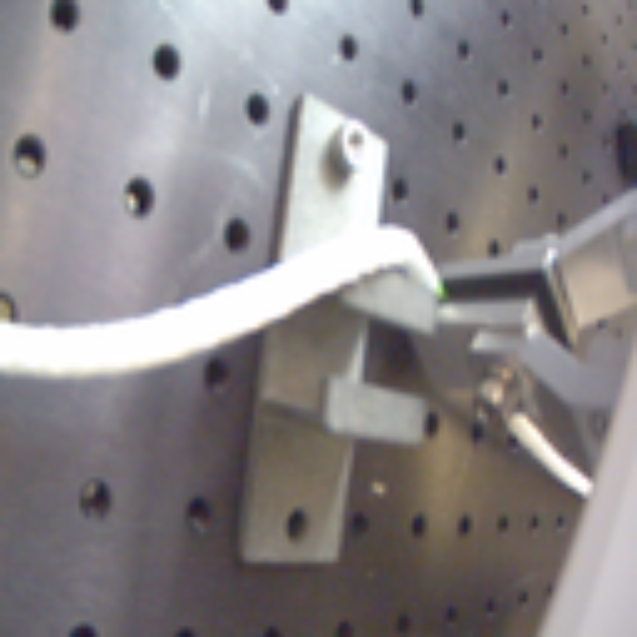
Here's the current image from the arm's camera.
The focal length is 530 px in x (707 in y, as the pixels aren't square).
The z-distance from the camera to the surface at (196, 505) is 12.7 cm.
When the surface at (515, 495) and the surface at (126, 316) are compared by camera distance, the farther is the surface at (515, 495).
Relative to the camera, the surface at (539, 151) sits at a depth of 20.0 cm.
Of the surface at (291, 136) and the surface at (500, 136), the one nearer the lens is the surface at (291, 136).
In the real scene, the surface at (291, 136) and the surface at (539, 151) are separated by 12.3 cm, point to point.
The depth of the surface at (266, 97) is 12.3 cm.
